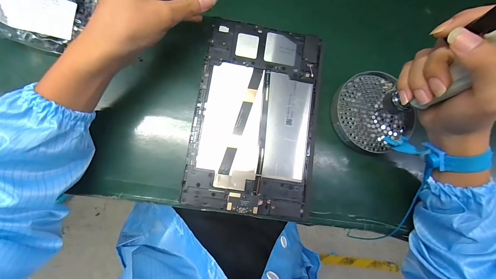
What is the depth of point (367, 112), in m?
0.291
